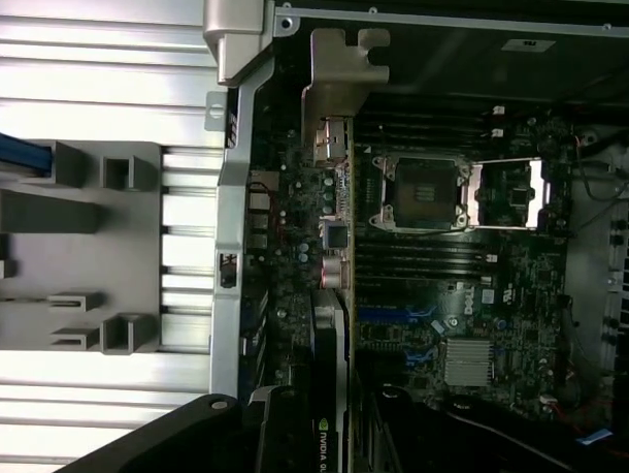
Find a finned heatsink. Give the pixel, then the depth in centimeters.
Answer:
(466, 358), 38.6 centimeters

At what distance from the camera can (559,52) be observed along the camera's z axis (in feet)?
0.936

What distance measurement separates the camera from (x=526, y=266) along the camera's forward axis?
1.286 ft

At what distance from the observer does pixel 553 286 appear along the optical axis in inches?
15.50

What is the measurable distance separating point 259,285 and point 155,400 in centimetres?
18.3

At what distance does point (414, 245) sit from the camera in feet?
1.268

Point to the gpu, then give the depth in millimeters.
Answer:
(329, 332), 142 millimeters

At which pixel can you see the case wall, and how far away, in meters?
[232, 195], 0.234 meters

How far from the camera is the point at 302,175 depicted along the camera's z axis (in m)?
0.384

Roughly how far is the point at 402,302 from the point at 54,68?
0.410m

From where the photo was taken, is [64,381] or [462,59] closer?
[462,59]

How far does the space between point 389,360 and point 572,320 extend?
0.623 feet

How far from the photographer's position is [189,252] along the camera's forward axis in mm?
402

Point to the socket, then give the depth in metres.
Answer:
(422, 191), 0.386 metres

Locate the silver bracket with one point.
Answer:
(335,84)

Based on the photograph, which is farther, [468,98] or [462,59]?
[468,98]

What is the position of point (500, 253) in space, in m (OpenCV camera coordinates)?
(0.178, 0.016, 0.390)

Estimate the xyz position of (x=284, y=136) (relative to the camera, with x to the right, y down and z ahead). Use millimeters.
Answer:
(-29, -94, 383)

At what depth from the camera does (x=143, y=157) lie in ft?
1.292

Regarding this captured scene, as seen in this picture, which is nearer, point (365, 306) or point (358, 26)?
point (358, 26)

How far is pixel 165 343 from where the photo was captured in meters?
0.403

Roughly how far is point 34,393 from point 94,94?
307 millimetres
